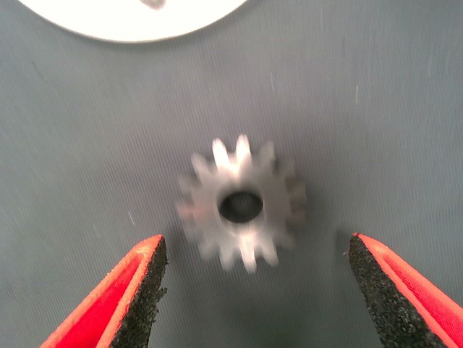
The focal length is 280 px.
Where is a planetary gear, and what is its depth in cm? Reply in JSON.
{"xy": [242, 206], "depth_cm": 10.9}
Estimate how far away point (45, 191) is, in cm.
11.9
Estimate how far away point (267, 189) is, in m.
0.103
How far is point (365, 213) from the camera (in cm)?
11.3
